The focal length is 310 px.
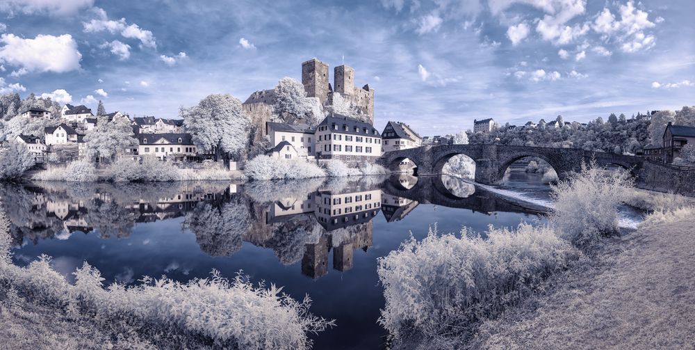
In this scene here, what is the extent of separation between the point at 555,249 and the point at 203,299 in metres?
8.94

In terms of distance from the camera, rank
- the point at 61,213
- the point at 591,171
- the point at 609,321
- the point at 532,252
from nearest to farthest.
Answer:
1. the point at 609,321
2. the point at 532,252
3. the point at 591,171
4. the point at 61,213

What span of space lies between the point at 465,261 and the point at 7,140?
349 ft

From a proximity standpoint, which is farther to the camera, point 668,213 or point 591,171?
point 591,171

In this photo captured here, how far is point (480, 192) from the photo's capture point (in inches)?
1357

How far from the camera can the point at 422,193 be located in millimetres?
34562

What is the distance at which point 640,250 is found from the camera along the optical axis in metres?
8.37

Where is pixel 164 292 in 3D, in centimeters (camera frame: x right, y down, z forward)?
(-365, 234, 617)

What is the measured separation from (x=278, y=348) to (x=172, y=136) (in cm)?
6763

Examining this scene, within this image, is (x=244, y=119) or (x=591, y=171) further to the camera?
(x=244, y=119)

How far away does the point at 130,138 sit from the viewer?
52.9m

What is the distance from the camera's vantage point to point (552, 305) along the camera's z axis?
19.7 feet

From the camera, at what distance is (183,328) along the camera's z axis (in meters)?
5.77

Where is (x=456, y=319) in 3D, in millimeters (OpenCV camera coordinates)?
(2206, 2900, 6234)

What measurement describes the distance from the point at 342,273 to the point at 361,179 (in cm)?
3895

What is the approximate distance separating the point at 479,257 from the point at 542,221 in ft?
43.3

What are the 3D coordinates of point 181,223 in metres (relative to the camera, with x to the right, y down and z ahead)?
(-10.07, 2.94, 18.70)

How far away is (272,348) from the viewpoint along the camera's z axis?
5664 millimetres

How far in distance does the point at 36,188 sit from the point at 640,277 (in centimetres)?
5187

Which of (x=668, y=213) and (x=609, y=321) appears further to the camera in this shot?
(x=668, y=213)

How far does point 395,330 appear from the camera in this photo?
660cm

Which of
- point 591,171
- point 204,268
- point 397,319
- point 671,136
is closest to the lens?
point 397,319

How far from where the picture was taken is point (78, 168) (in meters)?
42.9
